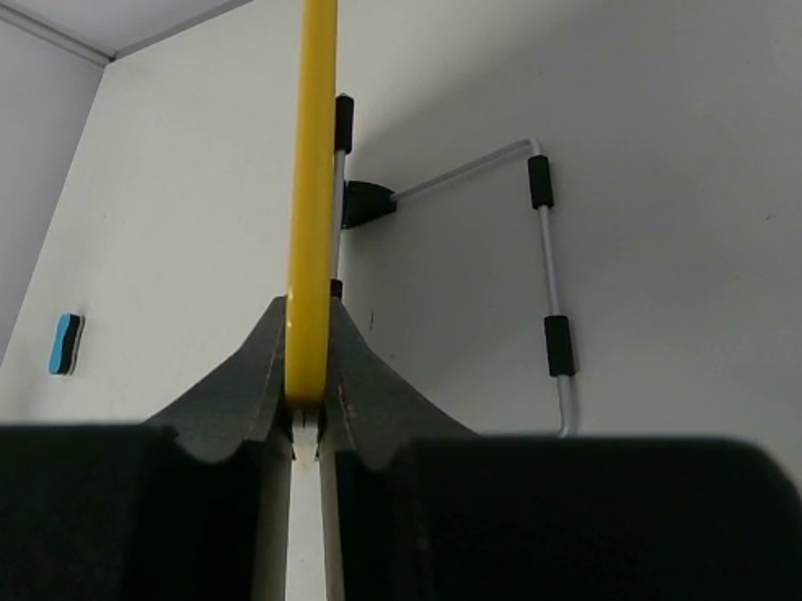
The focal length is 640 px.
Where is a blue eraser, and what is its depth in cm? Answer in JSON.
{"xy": [70, 326], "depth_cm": 76.0}
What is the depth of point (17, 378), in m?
0.93
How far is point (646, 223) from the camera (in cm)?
26.9
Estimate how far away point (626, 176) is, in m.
0.28
